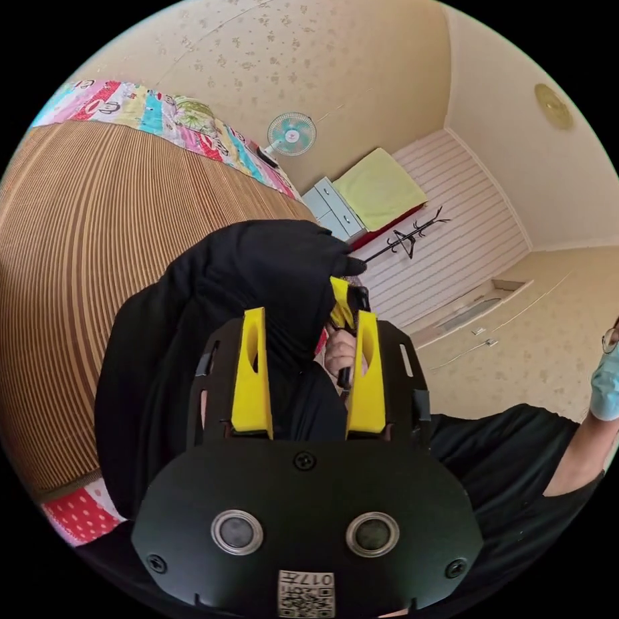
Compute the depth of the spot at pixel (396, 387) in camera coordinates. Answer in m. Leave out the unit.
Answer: 0.07
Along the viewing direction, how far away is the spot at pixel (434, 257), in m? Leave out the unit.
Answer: 2.36
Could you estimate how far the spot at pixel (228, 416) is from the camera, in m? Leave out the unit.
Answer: 0.06
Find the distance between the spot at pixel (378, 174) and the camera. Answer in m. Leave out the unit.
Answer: 2.04
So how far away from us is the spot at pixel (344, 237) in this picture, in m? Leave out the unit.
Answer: 2.26
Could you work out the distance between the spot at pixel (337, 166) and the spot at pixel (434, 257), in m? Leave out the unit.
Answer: 1.85
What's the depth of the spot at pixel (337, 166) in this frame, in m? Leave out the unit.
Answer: 2.05
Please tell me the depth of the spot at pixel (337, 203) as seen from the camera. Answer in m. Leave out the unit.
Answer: 2.21
